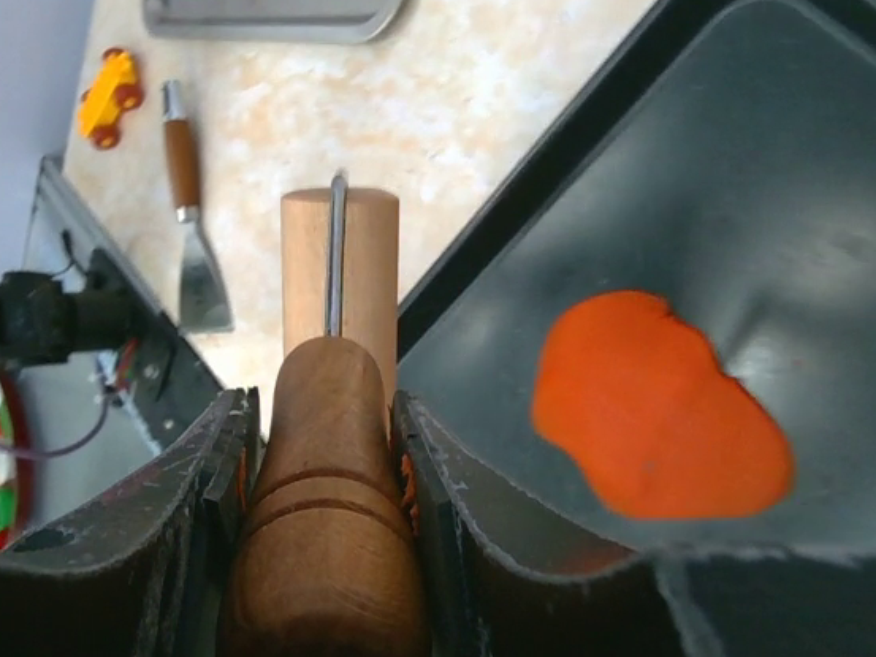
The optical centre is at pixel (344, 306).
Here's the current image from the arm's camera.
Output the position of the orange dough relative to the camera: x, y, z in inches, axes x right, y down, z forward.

(6.0, 2.5, 12.3)

